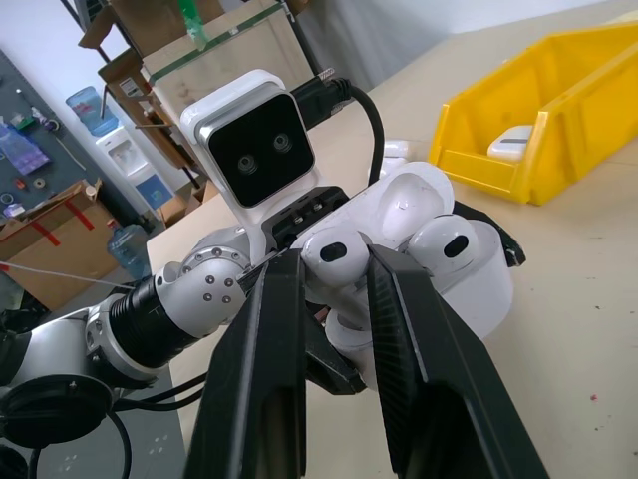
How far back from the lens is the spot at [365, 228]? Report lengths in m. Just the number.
0.118
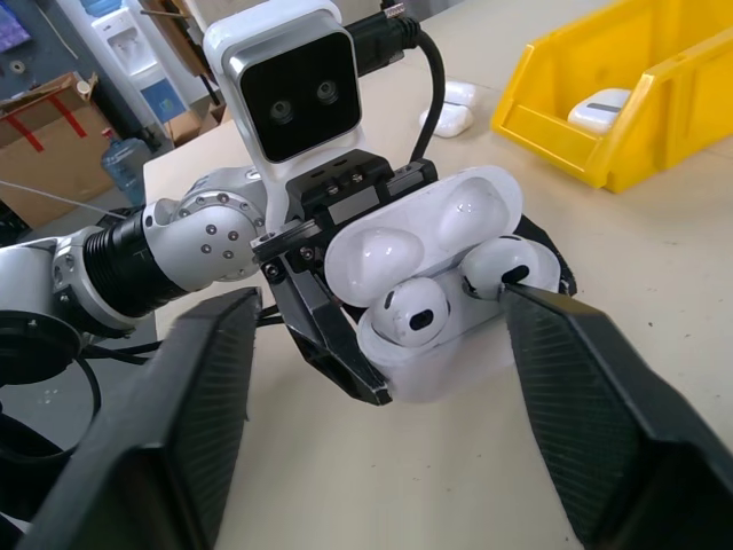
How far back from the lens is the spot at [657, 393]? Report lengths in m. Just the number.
0.061
